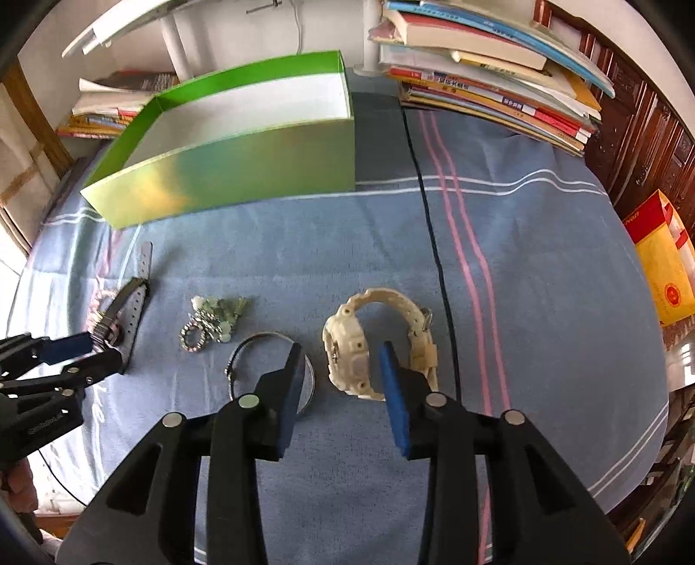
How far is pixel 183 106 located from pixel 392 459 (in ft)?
1.521

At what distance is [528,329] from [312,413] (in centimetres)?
16.0

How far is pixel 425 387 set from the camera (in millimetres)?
86

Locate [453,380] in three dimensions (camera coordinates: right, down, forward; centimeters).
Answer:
(6.8, 6.1, 14.9)

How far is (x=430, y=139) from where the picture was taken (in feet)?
0.807

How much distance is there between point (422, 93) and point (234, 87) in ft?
0.797

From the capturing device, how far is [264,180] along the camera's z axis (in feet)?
0.649

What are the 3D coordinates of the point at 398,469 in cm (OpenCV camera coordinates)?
(3.2, 10.9, 12.7)

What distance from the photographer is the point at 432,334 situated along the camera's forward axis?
163mm

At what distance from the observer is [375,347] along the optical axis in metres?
0.162

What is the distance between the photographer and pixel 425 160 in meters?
0.231

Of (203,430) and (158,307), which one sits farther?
(158,307)

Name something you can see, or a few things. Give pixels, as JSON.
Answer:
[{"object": "cream watch", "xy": [378, 343]}]

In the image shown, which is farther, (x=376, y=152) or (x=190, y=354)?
(x=376, y=152)

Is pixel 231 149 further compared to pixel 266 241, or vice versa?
pixel 266 241

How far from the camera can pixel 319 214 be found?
8.22 inches

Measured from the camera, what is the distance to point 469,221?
0.658ft

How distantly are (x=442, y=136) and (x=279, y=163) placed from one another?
0.595ft
